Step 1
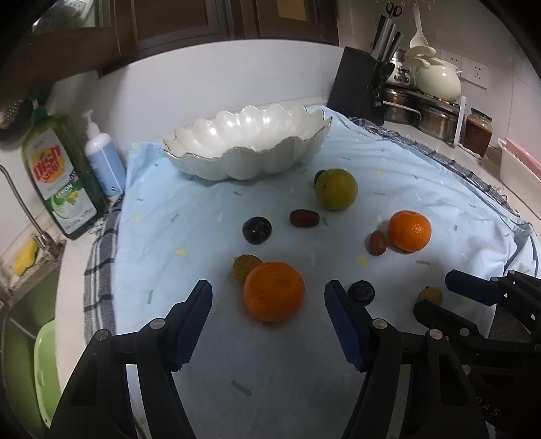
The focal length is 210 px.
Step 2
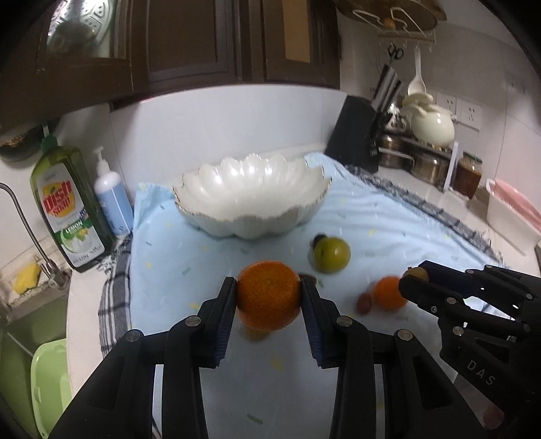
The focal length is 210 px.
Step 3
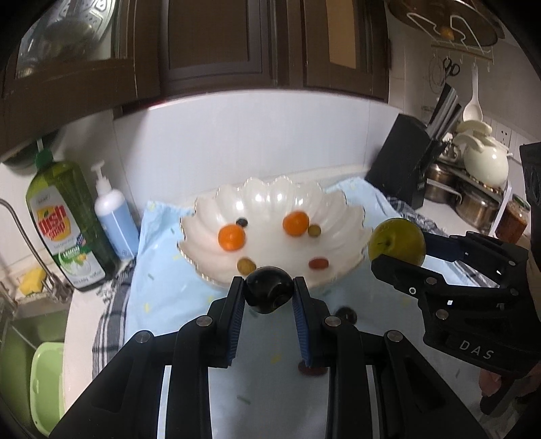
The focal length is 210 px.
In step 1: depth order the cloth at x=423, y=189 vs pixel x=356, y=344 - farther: the cloth at x=423, y=189
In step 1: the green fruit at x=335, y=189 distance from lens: 0.206m
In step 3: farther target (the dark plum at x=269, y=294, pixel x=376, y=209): pixel x=376, y=209
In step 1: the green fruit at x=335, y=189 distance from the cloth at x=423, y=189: 0.166m
